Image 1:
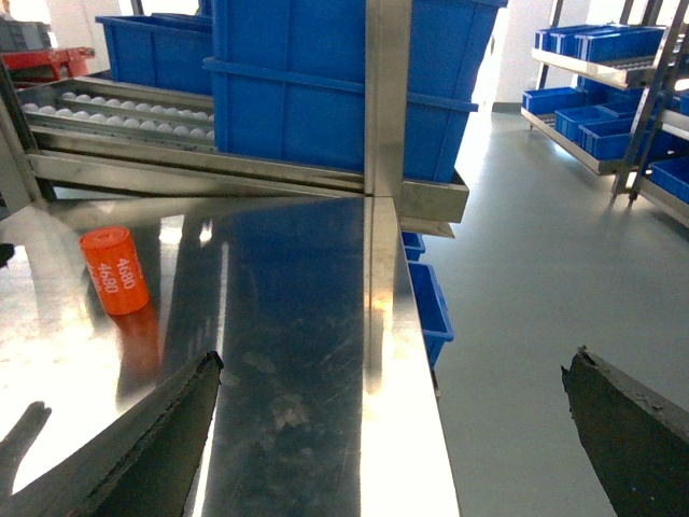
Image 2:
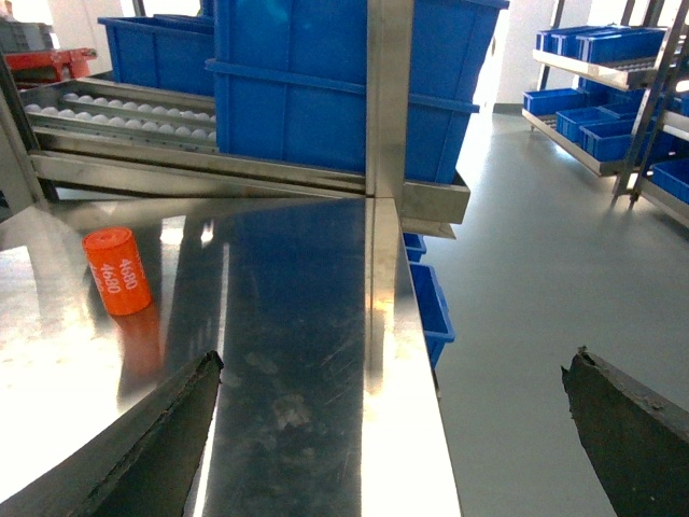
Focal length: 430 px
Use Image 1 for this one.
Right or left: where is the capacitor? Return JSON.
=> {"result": "left"}
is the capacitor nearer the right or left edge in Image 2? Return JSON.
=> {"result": "left"}
